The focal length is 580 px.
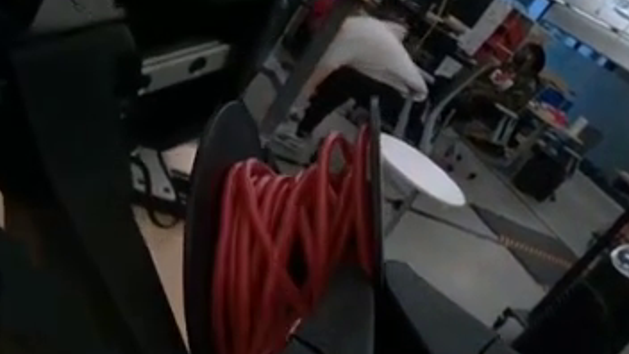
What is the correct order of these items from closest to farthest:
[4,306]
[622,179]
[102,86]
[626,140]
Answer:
[4,306], [102,86], [622,179], [626,140]

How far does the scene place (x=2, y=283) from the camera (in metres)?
0.10

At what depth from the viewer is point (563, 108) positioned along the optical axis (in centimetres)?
515.6

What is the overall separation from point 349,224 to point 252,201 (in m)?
0.02

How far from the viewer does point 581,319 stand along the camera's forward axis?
3.273ft

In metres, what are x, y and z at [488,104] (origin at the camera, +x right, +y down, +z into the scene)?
(1.494, -0.618, 4.976)

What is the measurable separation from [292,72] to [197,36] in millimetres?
3003

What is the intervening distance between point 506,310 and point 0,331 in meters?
3.24

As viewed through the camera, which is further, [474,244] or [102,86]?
[474,244]

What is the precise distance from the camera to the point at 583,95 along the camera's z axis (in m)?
5.10

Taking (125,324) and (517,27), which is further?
(517,27)

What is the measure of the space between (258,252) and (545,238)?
499.1 centimetres

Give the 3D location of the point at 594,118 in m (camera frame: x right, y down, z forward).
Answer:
(2.456, -0.508, 5.069)

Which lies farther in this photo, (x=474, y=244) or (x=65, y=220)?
(x=474, y=244)

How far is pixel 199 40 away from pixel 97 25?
38 mm

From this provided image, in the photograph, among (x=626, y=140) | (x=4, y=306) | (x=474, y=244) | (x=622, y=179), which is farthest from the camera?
(x=626, y=140)

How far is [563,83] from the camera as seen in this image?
5.17 meters

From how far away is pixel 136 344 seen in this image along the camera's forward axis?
102 millimetres

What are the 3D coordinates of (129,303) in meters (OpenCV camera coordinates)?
(-0.033, 0.023, 0.105)

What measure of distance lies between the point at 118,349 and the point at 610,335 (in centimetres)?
105.7

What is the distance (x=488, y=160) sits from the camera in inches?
210.70

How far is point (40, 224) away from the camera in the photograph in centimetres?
10.9

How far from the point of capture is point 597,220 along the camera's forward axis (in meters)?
4.90
